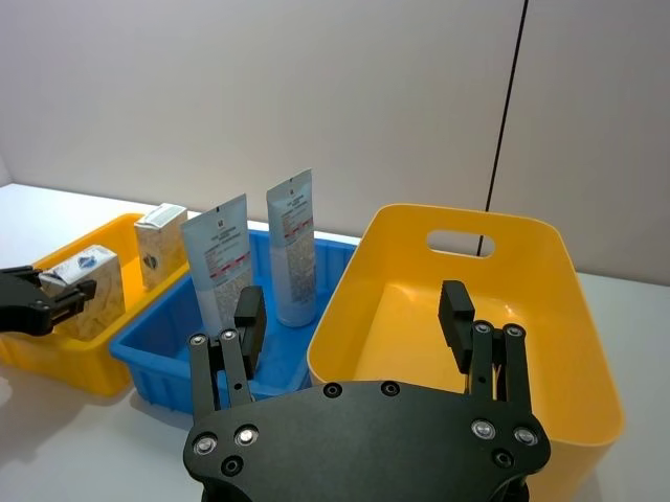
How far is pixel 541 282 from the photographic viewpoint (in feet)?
1.228

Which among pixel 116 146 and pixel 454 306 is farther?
pixel 116 146

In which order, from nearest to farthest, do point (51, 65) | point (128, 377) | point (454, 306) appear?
point (454, 306), point (128, 377), point (51, 65)

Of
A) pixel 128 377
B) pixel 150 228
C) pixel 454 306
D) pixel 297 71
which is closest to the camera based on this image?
pixel 454 306

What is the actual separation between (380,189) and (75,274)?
1.374 ft

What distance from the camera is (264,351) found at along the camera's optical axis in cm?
44.0

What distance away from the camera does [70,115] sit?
73.6 cm

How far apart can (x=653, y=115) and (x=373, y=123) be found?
0.343 meters

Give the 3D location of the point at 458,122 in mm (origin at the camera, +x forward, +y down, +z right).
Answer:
(554, -172, 164)

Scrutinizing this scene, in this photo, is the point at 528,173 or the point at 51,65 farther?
the point at 51,65

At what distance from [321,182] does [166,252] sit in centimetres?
26.6

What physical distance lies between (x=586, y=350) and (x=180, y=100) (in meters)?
0.648

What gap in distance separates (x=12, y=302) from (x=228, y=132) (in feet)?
1.417

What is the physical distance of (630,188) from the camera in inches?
20.93

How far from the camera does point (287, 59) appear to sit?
578 millimetres

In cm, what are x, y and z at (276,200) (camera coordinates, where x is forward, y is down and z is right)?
(38.0, -4.5, -5.5)

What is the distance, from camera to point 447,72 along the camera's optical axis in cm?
52.8

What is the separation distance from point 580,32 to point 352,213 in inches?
14.81

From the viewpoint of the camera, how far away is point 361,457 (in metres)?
0.104

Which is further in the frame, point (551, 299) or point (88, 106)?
point (88, 106)

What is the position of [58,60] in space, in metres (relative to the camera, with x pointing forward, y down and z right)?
(0.687, -0.320, -0.470)

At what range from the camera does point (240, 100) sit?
0.628 metres

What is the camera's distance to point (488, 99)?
529 millimetres
